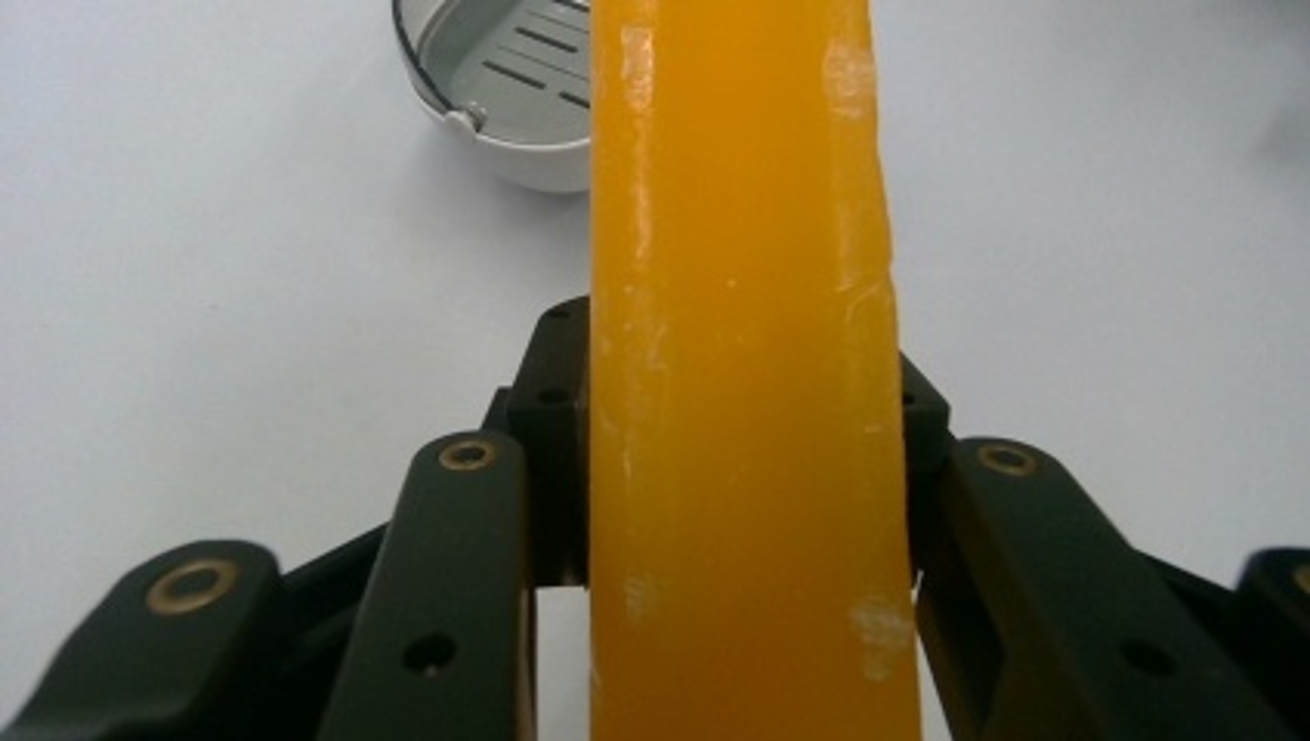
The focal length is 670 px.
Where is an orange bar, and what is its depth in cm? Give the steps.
Position in the image: (752, 615)
Edges: (591, 370), (897, 370)
Size in the image = 897 - 591 = 306 px
Actual size ≈ 3.4 cm
Depth = focal length * actual size / size in the image = 670 * 3.4 / 306 = 7.4 cm
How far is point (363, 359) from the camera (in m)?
0.210
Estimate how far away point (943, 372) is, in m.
0.221
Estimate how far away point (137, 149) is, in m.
0.224
